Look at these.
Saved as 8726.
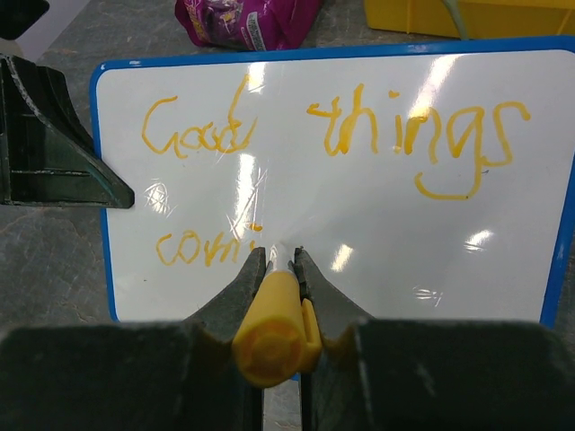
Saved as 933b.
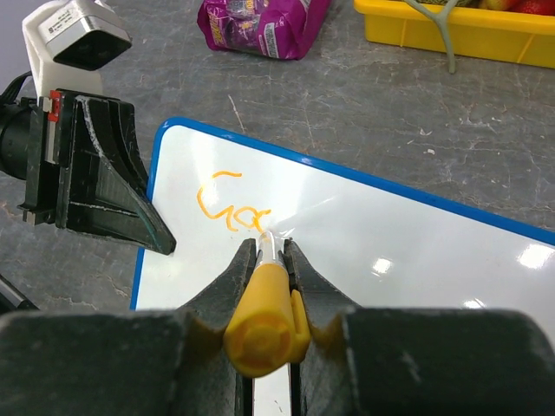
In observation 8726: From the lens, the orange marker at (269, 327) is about 7 cm away.
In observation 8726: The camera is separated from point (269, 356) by 7 cm.
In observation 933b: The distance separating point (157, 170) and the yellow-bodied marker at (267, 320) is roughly 21 cm.
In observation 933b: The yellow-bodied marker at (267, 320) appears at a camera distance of 7 cm.
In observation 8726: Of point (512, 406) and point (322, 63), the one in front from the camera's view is point (512, 406).
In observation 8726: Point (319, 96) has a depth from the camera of 19 cm.
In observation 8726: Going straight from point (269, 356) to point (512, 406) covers 4 cm.
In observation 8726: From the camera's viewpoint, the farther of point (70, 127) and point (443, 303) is point (70, 127).
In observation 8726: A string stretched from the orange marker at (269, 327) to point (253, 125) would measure 16 cm.
